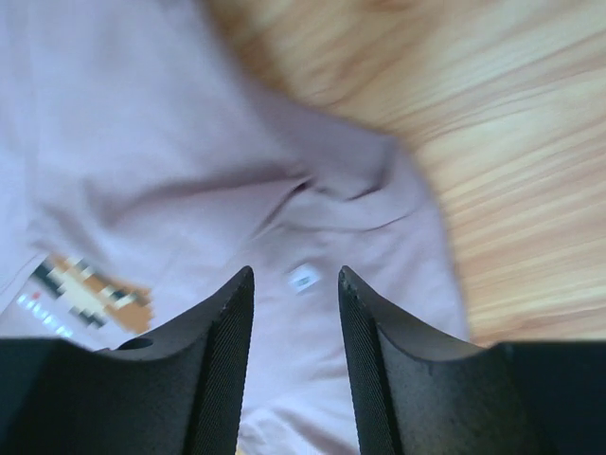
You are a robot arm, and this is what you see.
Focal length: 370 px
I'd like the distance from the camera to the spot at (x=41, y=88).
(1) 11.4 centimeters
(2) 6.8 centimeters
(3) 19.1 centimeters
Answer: (3)
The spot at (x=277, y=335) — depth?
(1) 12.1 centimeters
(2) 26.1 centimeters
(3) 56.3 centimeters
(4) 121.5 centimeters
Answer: (2)
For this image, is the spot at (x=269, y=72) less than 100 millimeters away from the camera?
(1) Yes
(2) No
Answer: (2)
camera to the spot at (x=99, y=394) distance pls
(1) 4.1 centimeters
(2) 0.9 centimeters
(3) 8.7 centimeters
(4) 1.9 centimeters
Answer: (1)
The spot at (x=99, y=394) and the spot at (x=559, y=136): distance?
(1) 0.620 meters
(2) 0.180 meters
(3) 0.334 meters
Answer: (2)
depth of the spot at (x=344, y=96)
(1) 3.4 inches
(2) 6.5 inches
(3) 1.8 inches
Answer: (2)
